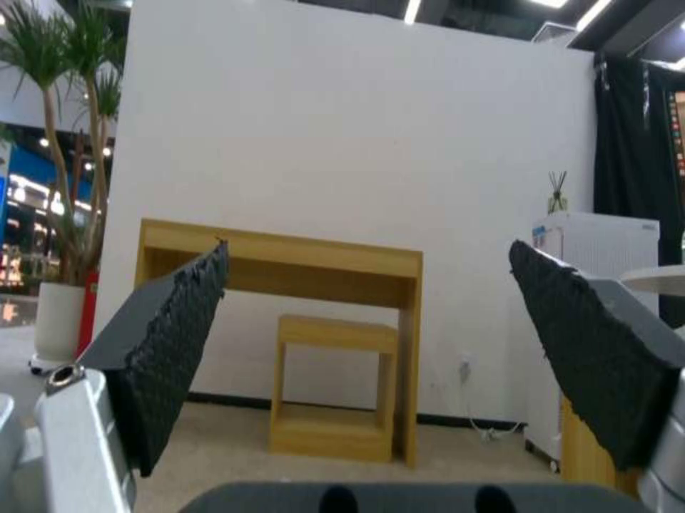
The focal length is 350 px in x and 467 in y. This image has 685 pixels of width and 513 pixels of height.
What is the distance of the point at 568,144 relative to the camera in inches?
94.22

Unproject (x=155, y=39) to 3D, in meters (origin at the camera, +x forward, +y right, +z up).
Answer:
(2.210, -1.199, 1.040)

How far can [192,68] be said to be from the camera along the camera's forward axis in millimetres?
2215

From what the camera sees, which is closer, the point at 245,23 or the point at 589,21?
the point at 245,23

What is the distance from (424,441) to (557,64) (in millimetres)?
2140

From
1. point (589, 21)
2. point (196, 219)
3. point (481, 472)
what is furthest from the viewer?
point (589, 21)

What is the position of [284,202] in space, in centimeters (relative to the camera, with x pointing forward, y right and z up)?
(221.2, -37.4, 25.3)

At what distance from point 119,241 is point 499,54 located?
2669mm

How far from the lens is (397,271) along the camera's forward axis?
64.07 inches

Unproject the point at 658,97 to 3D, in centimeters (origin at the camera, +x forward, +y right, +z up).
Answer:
(246.1, 225.1, 84.9)

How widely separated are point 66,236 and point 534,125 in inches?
128.90

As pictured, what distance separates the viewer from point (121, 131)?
214.7 centimetres

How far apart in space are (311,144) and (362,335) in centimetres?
107.9

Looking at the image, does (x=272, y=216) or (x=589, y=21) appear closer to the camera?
(x=272, y=216)

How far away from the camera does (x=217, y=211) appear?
7.150ft

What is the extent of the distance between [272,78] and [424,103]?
1.007 meters

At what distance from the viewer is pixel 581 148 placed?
7.869ft

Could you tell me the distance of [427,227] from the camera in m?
2.278

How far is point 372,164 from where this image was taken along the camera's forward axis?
89.49 inches

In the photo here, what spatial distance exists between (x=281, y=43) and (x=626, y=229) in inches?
84.14

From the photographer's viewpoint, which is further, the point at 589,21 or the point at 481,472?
the point at 589,21

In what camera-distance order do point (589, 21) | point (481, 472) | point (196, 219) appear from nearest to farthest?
point (481, 472) < point (196, 219) < point (589, 21)

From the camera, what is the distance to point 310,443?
1.552 meters
